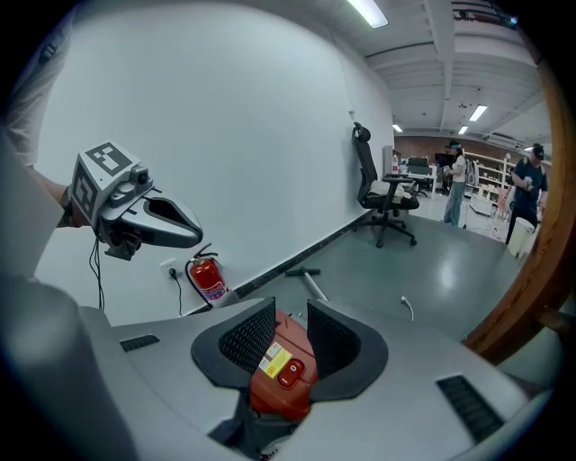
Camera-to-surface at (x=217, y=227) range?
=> 663 mm.
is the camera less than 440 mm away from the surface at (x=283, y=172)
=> No
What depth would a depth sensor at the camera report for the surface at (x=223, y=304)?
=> It's 368 mm away.
